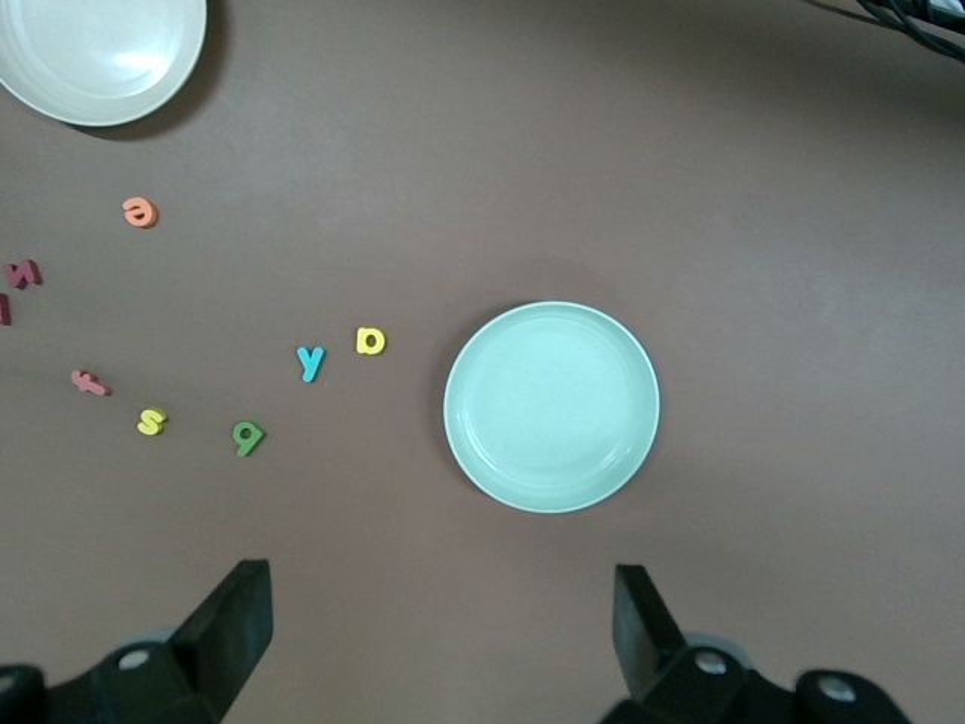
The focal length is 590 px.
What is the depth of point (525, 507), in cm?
55.3
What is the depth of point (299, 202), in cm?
53.3
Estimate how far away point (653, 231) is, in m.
0.54
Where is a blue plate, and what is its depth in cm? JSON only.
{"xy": [551, 408], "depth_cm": 55.5}
